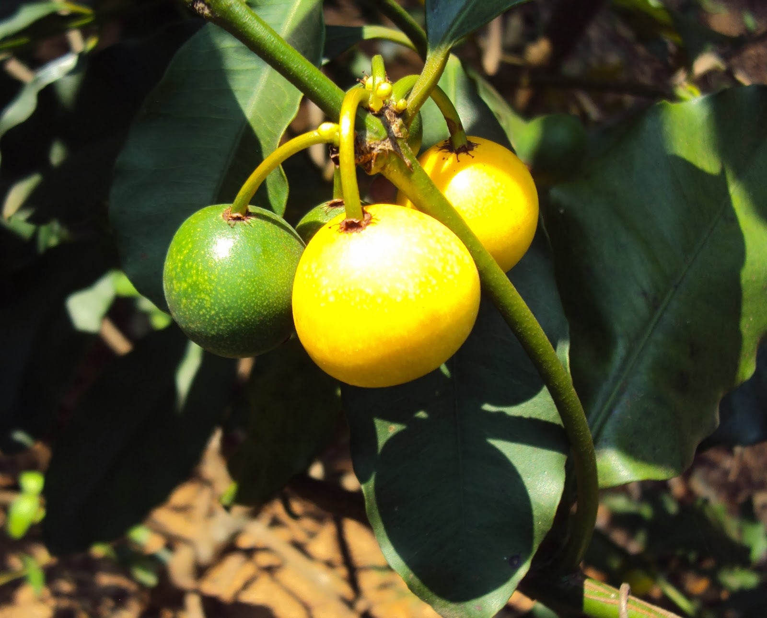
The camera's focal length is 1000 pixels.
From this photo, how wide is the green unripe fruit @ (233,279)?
0.026 metres
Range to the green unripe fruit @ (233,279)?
Looks like 0.170 metres.
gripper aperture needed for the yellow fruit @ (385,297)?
Somewhere near 0.029 metres.
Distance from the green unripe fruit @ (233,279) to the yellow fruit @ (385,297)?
Straight line: 0.031 metres.
